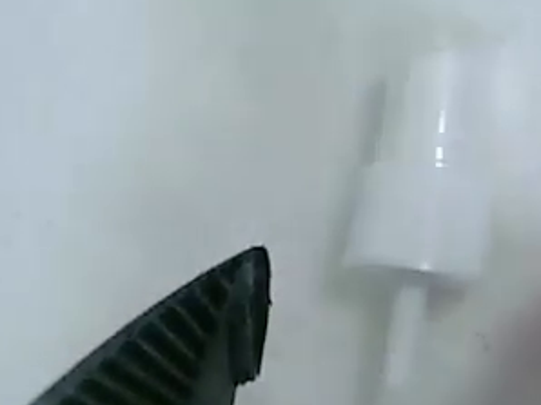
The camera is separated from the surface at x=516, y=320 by 148 mm.
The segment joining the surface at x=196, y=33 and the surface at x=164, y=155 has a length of 30 mm.
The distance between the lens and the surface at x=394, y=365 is 154 mm.
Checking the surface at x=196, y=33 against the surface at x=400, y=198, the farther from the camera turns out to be the surface at x=196, y=33.
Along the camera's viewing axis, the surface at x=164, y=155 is 194 mm out.
